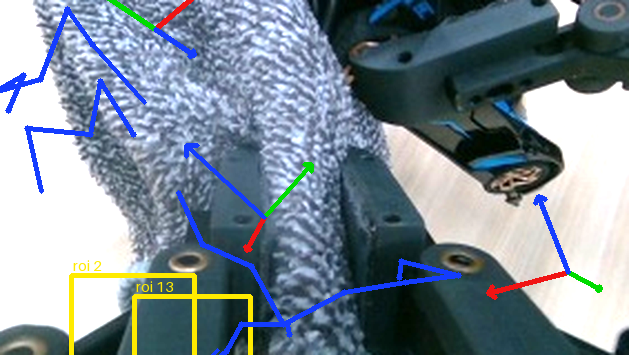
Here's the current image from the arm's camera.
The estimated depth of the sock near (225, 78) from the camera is 10.3 cm.
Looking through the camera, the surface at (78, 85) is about 10.7 cm away.
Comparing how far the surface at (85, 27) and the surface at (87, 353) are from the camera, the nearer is the surface at (87, 353).
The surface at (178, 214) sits 9.9 cm from the camera.
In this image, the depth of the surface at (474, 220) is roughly 25.4 cm.
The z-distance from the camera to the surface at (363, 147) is 10.5 cm.
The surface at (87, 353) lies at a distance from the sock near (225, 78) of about 6.2 cm.
